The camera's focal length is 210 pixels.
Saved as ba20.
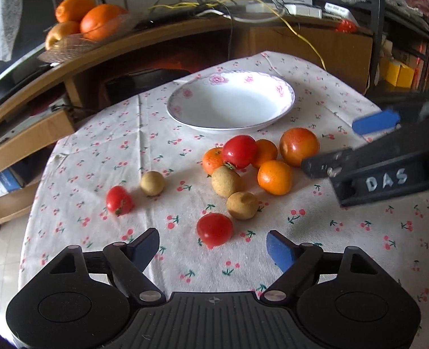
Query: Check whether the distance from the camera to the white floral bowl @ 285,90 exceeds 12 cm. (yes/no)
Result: yes
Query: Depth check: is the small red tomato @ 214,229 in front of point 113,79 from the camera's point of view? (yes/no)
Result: yes
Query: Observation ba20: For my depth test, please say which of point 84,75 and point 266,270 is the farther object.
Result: point 84,75
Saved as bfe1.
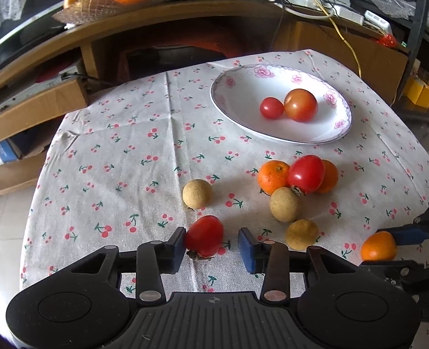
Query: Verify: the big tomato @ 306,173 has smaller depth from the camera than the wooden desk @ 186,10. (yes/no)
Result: yes
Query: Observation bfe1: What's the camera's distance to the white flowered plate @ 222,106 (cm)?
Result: 23.7
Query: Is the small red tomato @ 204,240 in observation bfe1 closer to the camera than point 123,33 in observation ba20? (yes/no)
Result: yes
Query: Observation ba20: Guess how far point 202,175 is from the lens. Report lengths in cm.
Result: 22.8
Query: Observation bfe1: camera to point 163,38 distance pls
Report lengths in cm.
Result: 36.4
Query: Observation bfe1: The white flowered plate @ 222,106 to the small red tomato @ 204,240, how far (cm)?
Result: 15.9
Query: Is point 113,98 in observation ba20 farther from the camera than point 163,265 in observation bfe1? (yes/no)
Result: yes
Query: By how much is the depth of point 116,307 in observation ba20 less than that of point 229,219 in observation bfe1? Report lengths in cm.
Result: 12.7
